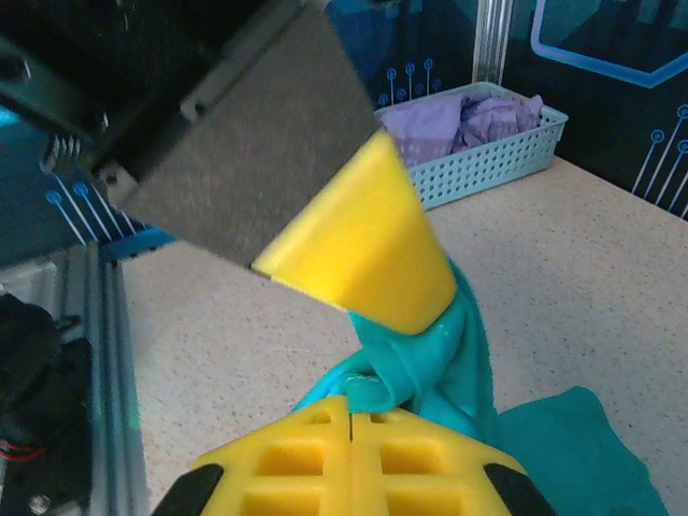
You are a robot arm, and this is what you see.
The spot at (363, 20) sits 643 mm from the camera.
Checking the spot at (242, 307) against the spot at (262, 130), the farther from the camera turns out to be the spot at (242, 307).
The camera is separated from the spot at (184, 45) by 90 mm.
Between the spot at (3, 148) and the spot at (375, 170), the one that comes first in depth is the spot at (375, 170).
The depth of the spot at (329, 240) is 75 mm.
The Euclidean distance from the spot at (242, 307) to the spot at (262, 130) measures 457 mm.
Straight-line distance, the spot at (184, 45) to the spot at (329, 240): 55 mm.
